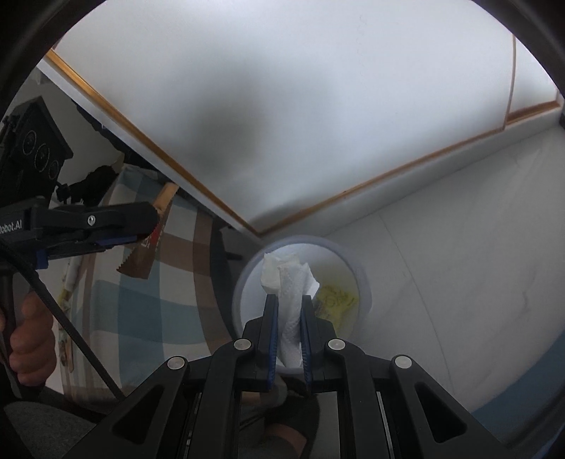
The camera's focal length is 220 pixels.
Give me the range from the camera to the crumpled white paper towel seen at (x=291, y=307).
It's 11.1 centimeters away.
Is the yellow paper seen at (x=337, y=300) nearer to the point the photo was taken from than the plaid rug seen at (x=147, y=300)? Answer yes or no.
no
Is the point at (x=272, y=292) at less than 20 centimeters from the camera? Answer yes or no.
yes
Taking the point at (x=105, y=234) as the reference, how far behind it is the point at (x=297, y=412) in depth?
The gap is 27.4 centimeters.
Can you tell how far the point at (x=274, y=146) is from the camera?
Looks like 30.3 centimeters.
